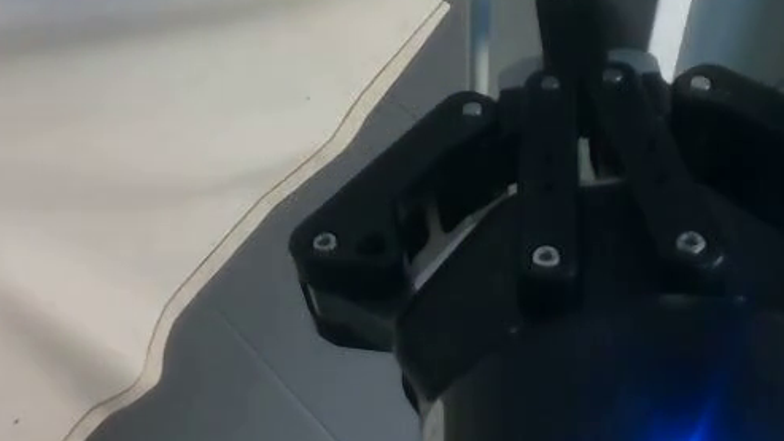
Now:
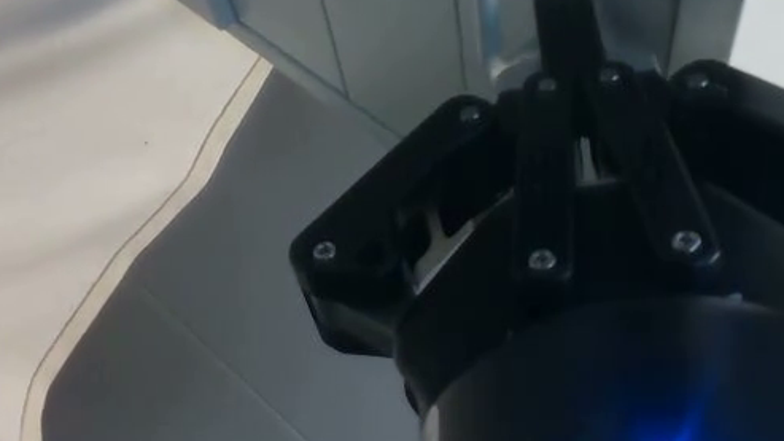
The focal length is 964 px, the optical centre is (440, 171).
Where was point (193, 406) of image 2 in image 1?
[228, 401]
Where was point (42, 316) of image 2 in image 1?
[187, 247]
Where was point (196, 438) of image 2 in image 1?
[227, 433]
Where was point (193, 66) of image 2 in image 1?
[359, 33]
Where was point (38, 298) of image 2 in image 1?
[189, 228]
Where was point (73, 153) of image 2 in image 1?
[251, 94]
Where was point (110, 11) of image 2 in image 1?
out of view
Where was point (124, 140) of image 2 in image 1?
[291, 92]
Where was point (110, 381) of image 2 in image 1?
hidden
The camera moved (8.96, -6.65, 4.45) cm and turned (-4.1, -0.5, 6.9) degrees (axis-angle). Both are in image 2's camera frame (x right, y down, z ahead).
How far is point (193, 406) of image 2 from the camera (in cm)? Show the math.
In image 1: (228, 401)
Lens distortion: small
Without the rotation = (228, 401) rotated by (4.1, 0.5, -6.9) degrees = (264, 352)
Disparity in x = 264 − 193 = 71 px
Pixels from centre = 264 − 440 = -176 px
Depth = (focal length × move right − pixels from centre × move ahead) / disparity = (964 × 8.96 − (-176) × 4.45) / 71 = (8637.44 − (-783.2)) / 71 = 9420.64 / 71 = 132.7 cm
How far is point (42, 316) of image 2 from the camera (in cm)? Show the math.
In image 1: (187, 247)
Lens distortion: small
Without the rotation = (187, 247) rotated by (4.1, 0.5, -6.9) degrees = (204, 207)
Disparity in x = 204 − 42 = 162 px
Pixels from centre = 204 − 440 = -236 px
Depth = (focal length × move right − pixels from centre × move ahead) / disparity = (964 × 8.96 − (-236) × 4.45) / 162 = (8637.44 − (-1050.2)) / 162 = 9687.64 / 162 = 59.8 cm
